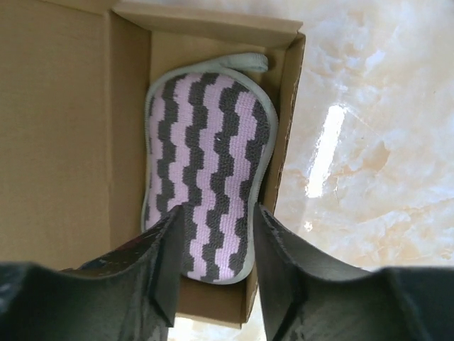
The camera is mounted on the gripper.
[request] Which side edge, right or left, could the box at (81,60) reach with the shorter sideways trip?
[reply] left
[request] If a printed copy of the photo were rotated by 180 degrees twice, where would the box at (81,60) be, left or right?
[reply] left
